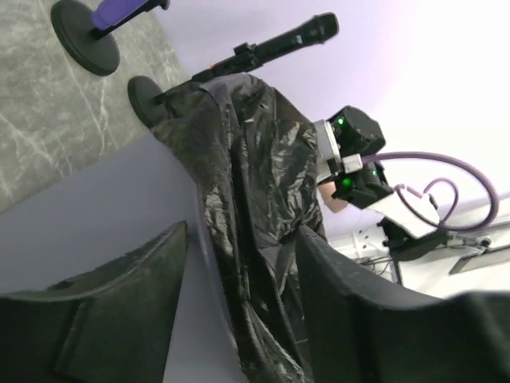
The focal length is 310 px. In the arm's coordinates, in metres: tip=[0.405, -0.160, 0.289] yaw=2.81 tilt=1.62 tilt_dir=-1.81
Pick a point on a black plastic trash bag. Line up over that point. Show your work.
Black plastic trash bag: pixel (241, 140)
Spot straight below the gripper: left of the picture
Gap right in the picture: about -0.013 m (as if seen from straight overhead; perspective puts the point's pixel right of the landing spot)
Gap up in the picture: about 0.055 m
Picture right, in the arm's axes = (cos(yaw), sin(yaw)) = (cos(2.81), sin(2.81)) = (-0.946, 0.326)
Picture up, in the arm's axes = (-sin(yaw), cos(yaw)) = (-0.326, -0.946)
Move = gap right * picture right + gap up * picture up = -0.013 * (-0.946, 0.326) + 0.055 * (-0.326, -0.946) = (-0.006, -0.056) m
Target = tip + move = (0.405, -0.160) + (-0.006, -0.056) = (0.399, -0.216) m
Length of the move = sqrt((-0.006)^2 + (-0.056)^2) = 0.056 m
Lined up before the move (within 0.02 m)? 0.056 >= 0.02, so no
